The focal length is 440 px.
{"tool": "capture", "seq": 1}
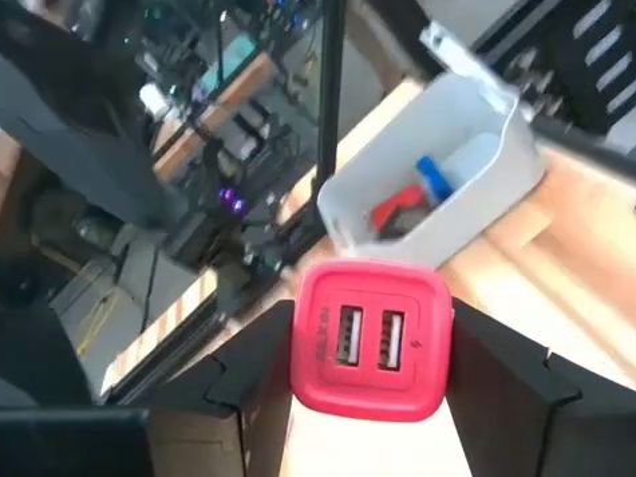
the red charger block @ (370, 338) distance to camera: 9.3 centimetres.
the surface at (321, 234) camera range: 60.0 centimetres.
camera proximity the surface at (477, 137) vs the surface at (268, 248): The surface at (477, 137).
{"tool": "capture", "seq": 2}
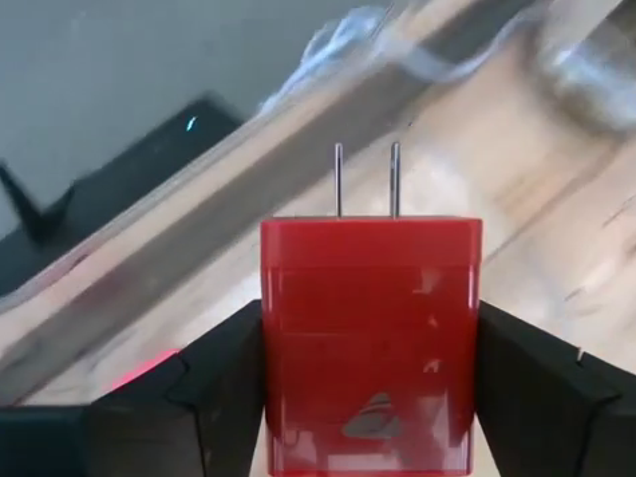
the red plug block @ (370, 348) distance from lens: 8.8 centimetres.
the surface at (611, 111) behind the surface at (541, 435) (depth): 17.7 centimetres.
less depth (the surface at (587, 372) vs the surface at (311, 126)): The surface at (587, 372).
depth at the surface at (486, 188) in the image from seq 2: 24.9 centimetres.
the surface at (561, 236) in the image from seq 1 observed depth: 34.5 centimetres.
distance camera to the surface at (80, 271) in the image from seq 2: 22.6 centimetres.
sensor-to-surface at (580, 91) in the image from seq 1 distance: 56.5 centimetres.
